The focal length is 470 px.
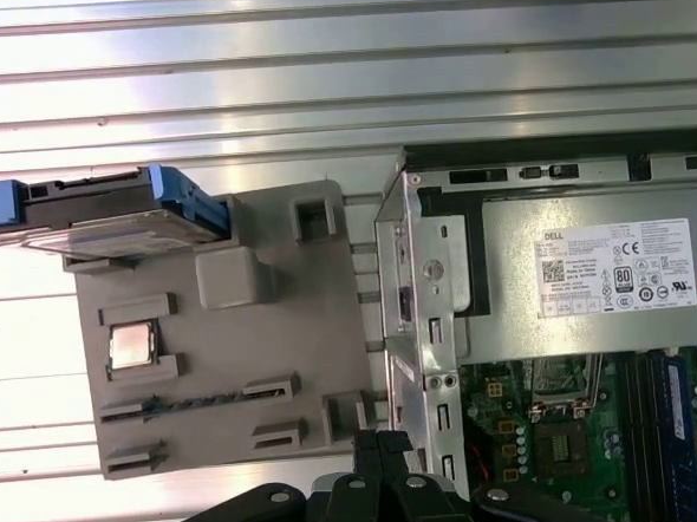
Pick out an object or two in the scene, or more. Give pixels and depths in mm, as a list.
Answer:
- tabletop (326, 89): 388 mm

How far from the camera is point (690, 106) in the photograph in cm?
39.4

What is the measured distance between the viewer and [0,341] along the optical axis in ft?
1.211

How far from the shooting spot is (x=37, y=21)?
387mm

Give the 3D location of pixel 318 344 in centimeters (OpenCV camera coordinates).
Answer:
(-2.4, 6.6, 36.8)

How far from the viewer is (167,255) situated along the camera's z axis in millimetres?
367

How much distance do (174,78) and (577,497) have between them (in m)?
0.463

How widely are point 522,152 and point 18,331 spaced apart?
39.2cm

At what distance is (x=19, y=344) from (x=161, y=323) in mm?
118

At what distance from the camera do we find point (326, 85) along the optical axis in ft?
1.274

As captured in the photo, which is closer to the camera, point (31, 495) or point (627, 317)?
point (627, 317)

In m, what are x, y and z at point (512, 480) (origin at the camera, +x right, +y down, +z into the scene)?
(0.125, 0.168, 0.351)

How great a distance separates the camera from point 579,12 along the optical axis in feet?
1.303

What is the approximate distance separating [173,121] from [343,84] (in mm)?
143

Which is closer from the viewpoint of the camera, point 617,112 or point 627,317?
point 627,317

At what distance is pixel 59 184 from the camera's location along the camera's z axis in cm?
22.5

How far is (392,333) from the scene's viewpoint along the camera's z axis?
1.198 feet
